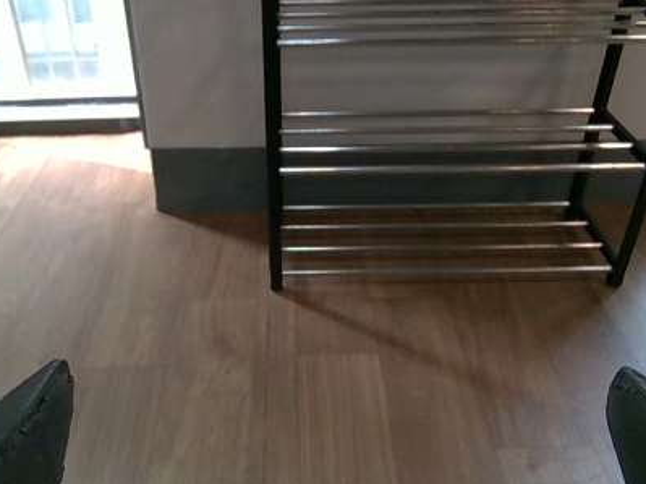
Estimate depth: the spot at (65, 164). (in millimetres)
1245 mm.

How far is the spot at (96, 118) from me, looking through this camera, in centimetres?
Around 136.2 cm.

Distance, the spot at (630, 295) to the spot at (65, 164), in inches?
It's about 40.1 in.

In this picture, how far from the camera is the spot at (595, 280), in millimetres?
It's 959 mm away.

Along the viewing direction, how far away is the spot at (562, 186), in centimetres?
It's roughly 115.5 cm from the lens.

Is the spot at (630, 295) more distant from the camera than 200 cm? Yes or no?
no

